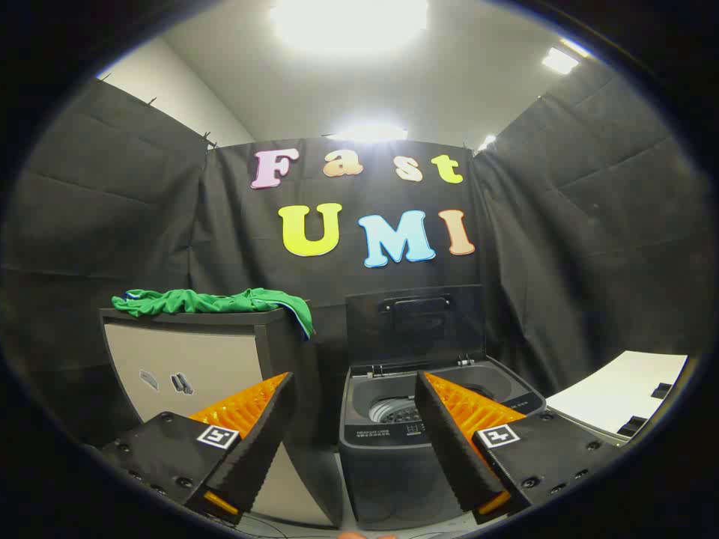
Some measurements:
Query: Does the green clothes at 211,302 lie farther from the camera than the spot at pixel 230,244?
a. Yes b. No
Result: b.
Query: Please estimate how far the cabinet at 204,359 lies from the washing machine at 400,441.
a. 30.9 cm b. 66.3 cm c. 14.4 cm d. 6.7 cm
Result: a.
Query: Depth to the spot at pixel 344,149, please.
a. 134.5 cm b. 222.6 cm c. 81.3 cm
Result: a.
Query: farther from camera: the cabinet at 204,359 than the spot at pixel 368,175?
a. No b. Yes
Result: a.
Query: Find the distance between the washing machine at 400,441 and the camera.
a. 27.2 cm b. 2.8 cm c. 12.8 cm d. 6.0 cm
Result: a.
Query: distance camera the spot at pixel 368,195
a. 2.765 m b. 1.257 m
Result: b.
